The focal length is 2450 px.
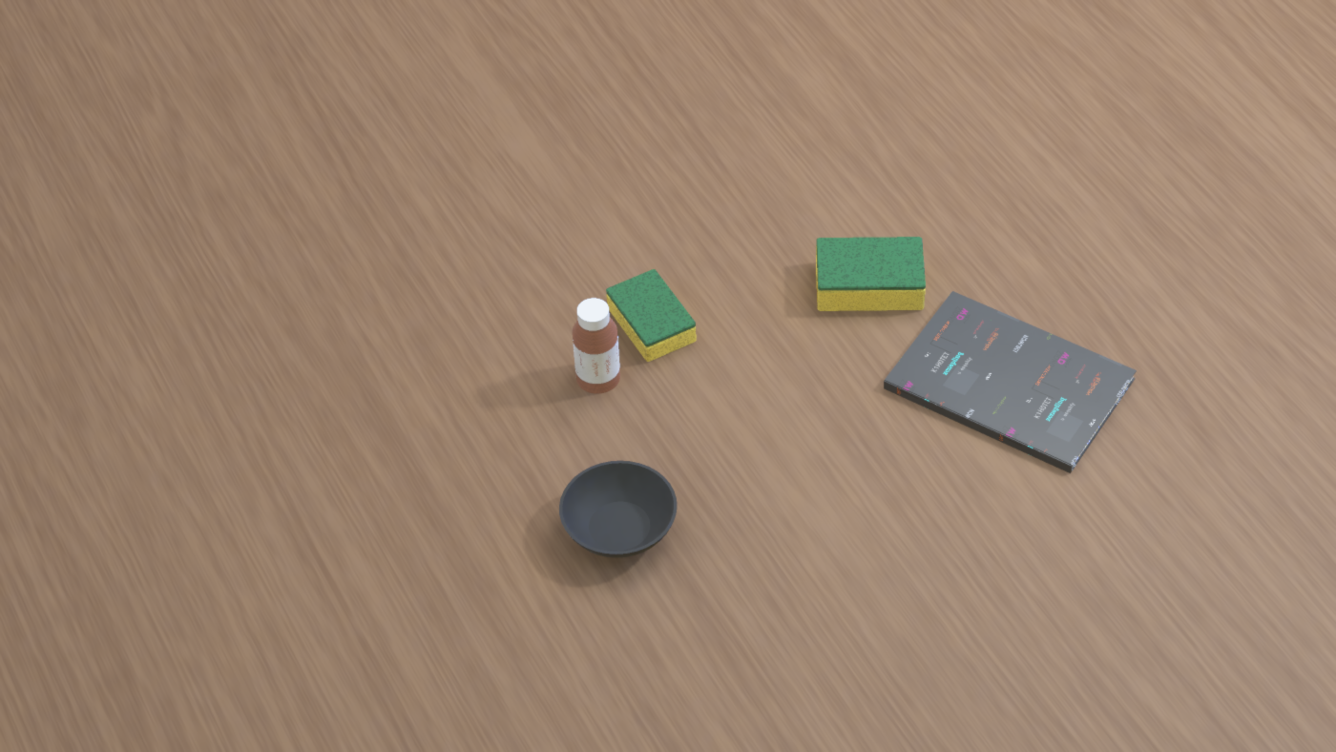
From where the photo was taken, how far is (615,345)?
234.4 cm

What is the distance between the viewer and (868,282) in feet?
7.916

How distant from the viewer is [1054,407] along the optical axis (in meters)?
2.333

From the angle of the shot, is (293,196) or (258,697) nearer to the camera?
(258,697)

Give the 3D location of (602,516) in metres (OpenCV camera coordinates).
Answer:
(-0.061, 0.131, 2.274)

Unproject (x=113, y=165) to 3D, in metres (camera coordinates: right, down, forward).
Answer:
(-0.592, -0.224, 2.607)

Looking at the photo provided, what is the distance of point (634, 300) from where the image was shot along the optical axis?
2418 mm

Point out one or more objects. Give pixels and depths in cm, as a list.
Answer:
- sponge [651,315]: 240.4 cm

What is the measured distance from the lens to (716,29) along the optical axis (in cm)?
272.1

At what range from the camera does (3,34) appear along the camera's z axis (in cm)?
275.1

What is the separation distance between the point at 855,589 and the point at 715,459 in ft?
0.651

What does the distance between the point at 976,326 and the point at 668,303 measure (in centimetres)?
30.4

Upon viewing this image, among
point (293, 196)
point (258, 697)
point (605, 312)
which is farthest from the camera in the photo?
point (293, 196)

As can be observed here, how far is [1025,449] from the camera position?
2.309 meters

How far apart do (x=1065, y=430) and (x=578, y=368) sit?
0.468m

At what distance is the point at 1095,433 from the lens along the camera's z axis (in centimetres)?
232.5

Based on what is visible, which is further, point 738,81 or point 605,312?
point 738,81

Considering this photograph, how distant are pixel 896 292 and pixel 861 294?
0.035 meters
